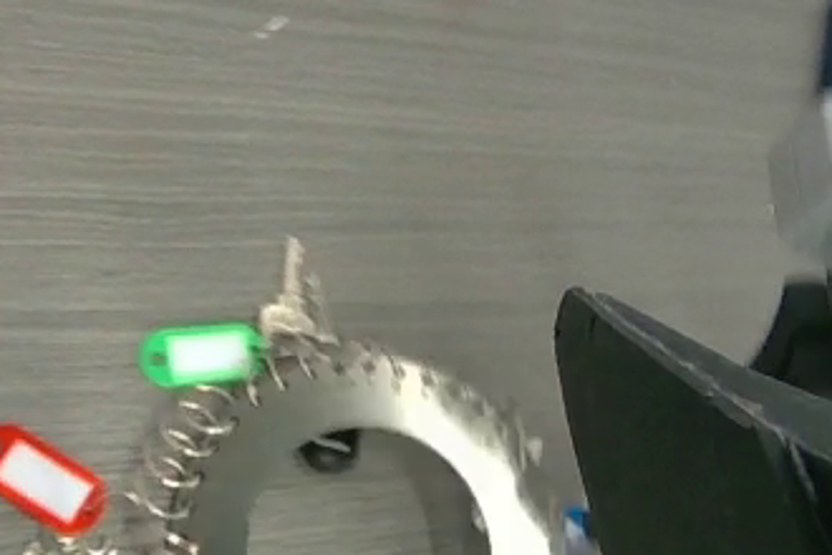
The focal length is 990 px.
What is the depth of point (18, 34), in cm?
40.6
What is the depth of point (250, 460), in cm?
36.2
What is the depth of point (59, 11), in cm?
41.9
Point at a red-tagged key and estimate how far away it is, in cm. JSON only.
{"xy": [18, 465], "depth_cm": 32.3}
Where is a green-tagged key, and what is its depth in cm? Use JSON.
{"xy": [180, 356], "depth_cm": 36.8}
